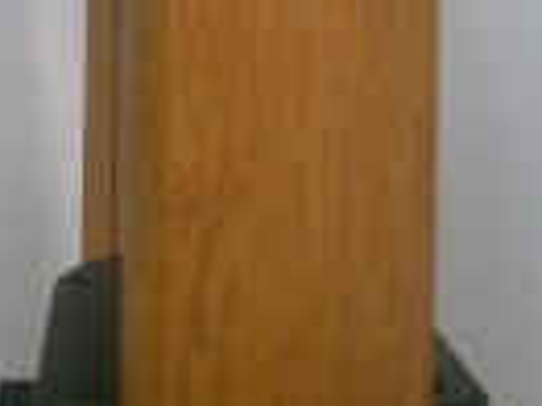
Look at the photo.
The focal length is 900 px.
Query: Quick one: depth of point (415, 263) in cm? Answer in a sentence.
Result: From the viewpoint of this photo, point (415, 263) is 7.2cm away.
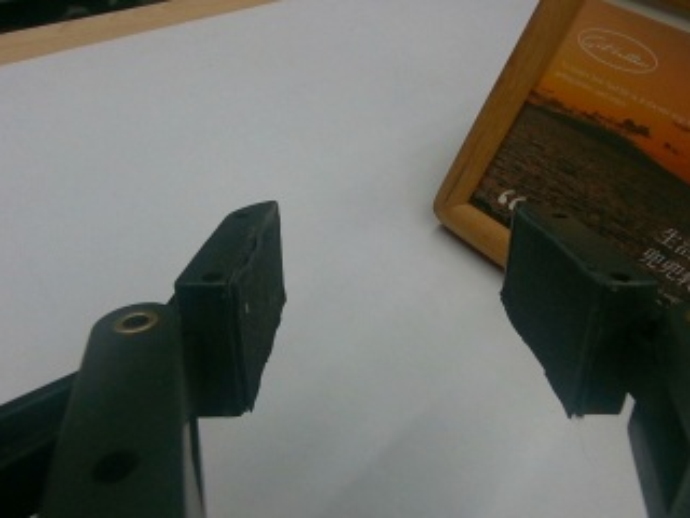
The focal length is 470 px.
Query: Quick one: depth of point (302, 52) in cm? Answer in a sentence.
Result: From the viewpoint of this photo, point (302, 52) is 34.0cm away.
